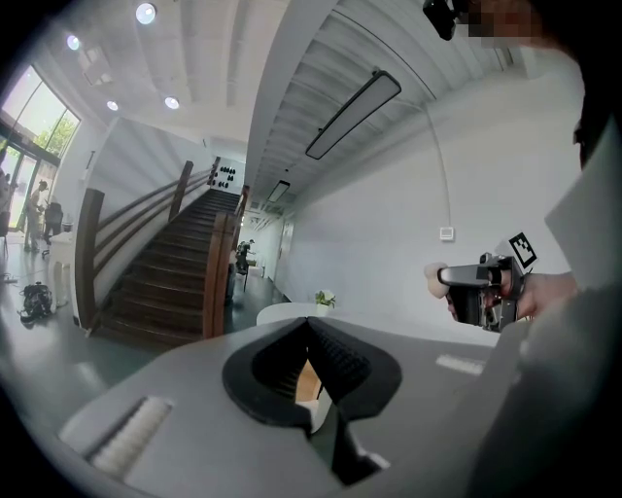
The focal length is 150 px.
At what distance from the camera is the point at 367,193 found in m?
1.520

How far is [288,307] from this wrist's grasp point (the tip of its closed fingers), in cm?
81.4

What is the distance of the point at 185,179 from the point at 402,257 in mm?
3949

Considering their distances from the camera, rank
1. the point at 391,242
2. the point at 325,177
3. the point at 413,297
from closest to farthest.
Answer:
the point at 413,297 < the point at 391,242 < the point at 325,177

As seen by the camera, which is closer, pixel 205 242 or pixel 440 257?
pixel 440 257

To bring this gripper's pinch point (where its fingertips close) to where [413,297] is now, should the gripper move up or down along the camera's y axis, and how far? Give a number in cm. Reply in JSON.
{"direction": "down", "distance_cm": 32.3}

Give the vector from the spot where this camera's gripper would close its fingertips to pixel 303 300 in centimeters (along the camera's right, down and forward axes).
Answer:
(-6.4, 88.3, 233.1)

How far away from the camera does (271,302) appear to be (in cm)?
286.8

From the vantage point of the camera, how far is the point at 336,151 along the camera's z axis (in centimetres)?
191.5

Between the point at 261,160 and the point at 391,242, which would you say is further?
the point at 261,160

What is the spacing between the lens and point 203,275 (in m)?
1.641

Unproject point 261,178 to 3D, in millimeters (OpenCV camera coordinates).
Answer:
(-1012, -1519, 3056)

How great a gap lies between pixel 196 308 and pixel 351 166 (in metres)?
2.647

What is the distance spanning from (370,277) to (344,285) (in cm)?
38.5

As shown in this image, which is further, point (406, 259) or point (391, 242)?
point (391, 242)

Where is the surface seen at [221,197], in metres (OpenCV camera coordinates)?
(-2.674, -1.498, 4.081)

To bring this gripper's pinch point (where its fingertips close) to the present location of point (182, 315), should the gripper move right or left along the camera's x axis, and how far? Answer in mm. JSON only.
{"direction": "left", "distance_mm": 1297}

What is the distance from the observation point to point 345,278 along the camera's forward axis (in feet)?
5.356

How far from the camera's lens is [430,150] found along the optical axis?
87.8 centimetres

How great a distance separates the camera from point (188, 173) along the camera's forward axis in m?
2.474

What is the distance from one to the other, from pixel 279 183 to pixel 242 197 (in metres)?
0.787

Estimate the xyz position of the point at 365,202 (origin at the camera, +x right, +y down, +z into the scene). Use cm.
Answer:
(65.5, -48.1, 153.2)

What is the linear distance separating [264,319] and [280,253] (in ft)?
12.272

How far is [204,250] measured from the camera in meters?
2.043

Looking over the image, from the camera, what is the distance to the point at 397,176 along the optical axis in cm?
118.9

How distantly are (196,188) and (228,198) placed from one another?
1097 mm

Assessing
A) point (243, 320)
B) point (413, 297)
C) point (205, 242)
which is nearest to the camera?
point (413, 297)
